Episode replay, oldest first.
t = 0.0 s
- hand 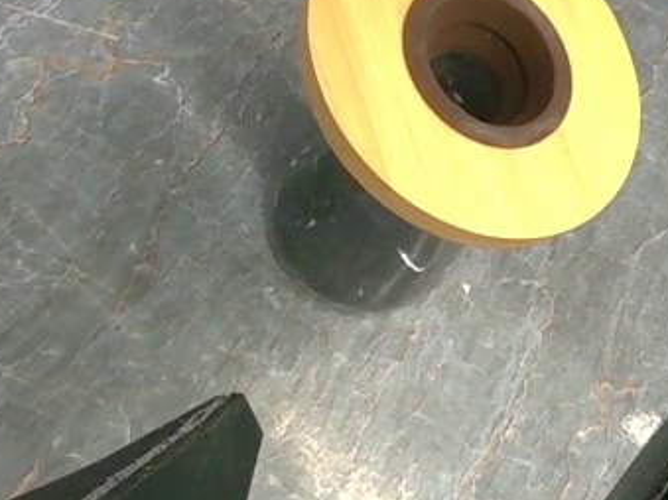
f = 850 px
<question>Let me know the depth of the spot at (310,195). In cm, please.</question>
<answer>39.9</answer>
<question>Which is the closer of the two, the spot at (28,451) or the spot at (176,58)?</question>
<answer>spot at (28,451)</answer>
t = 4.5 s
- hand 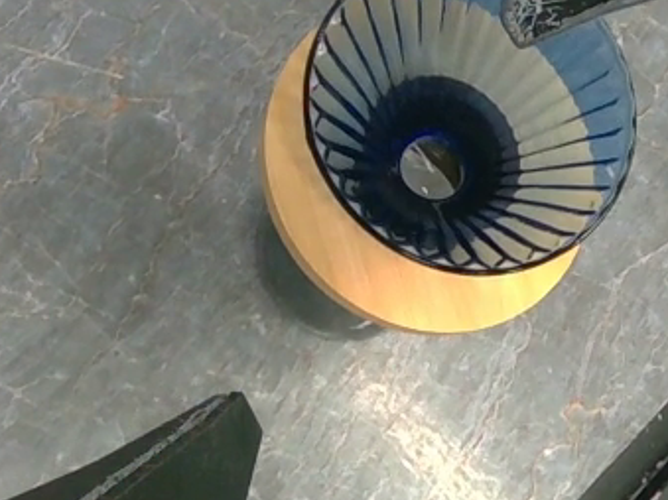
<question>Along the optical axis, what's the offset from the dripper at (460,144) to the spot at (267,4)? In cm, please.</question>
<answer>13.3</answer>
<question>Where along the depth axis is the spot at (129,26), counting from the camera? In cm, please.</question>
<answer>42.7</answer>
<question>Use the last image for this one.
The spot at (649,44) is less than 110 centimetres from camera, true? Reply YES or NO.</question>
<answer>YES</answer>
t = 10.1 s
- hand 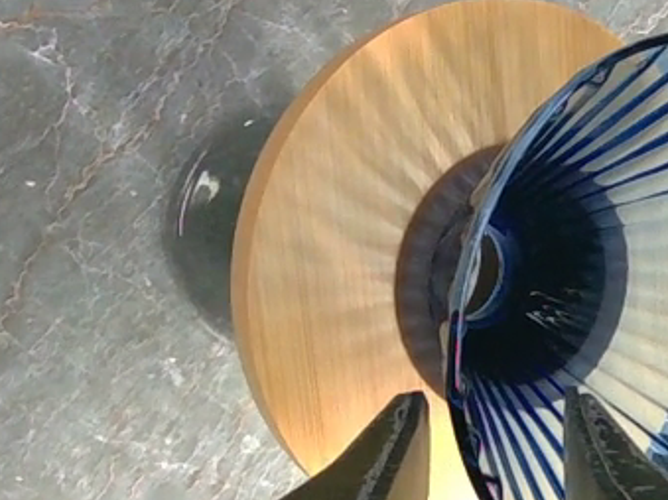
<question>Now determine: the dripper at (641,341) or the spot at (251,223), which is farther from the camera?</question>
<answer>dripper at (641,341)</answer>
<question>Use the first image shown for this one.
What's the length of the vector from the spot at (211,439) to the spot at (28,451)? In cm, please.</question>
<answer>22.8</answer>
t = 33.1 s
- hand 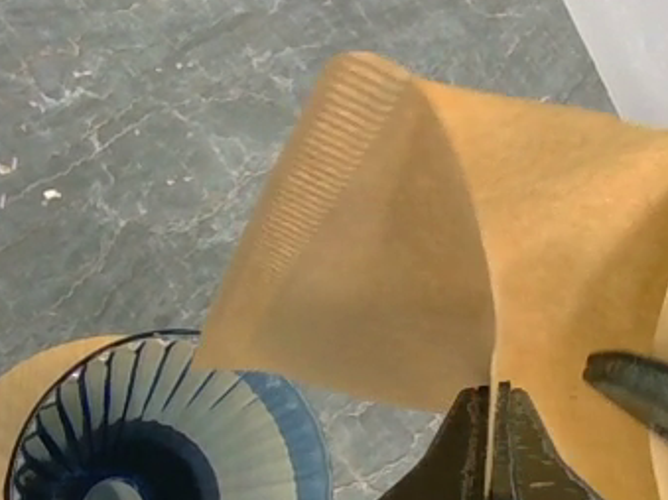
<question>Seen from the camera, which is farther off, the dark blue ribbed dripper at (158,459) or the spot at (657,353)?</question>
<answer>dark blue ribbed dripper at (158,459)</answer>
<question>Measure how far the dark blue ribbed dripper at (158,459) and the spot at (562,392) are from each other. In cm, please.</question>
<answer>20.6</answer>
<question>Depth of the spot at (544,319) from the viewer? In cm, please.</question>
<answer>14.0</answer>
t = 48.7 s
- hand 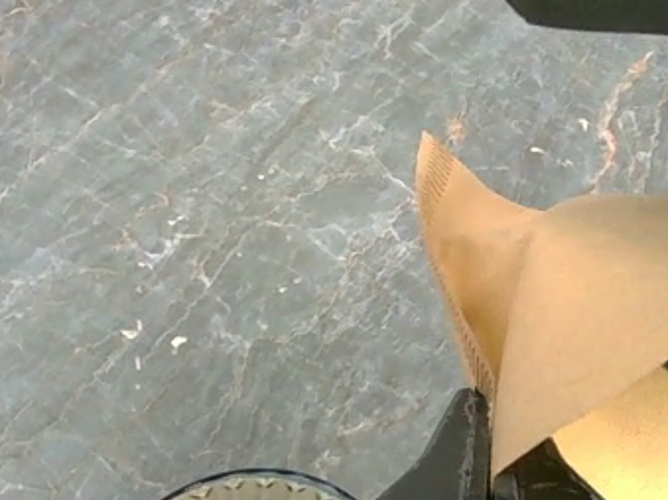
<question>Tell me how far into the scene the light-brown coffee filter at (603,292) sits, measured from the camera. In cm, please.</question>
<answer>12.2</answer>
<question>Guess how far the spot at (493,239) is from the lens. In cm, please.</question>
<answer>15.4</answer>
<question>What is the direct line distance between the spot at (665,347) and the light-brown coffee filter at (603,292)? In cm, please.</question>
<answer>1.8</answer>
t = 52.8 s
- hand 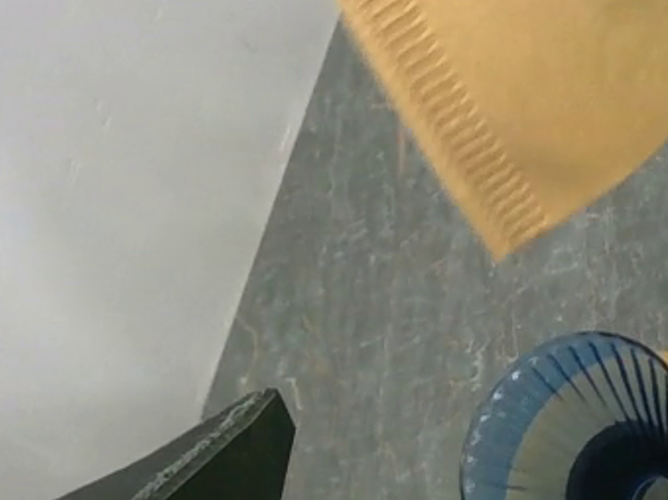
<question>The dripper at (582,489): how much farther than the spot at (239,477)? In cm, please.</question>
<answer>21.1</answer>
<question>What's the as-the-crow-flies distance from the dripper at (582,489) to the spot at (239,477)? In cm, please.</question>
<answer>25.0</answer>
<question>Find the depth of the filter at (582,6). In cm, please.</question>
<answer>10.6</answer>
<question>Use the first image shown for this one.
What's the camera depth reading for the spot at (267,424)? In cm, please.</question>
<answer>36.2</answer>
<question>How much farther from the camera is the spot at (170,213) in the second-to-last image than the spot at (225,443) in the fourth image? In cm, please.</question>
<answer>22.0</answer>
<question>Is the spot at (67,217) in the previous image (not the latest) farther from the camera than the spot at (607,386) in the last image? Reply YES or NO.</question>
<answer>YES</answer>
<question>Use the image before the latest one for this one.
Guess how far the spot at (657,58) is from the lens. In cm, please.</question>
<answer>63.6</answer>
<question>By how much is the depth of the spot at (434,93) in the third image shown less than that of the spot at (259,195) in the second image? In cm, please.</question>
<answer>25.7</answer>
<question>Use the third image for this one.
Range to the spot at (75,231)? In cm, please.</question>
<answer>28.6</answer>
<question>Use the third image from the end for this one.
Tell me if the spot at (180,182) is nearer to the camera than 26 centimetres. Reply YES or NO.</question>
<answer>NO</answer>
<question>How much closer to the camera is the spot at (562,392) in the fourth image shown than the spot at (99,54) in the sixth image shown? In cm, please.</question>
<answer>62.6</answer>
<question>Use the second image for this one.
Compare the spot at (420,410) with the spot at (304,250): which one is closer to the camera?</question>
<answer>spot at (304,250)</answer>
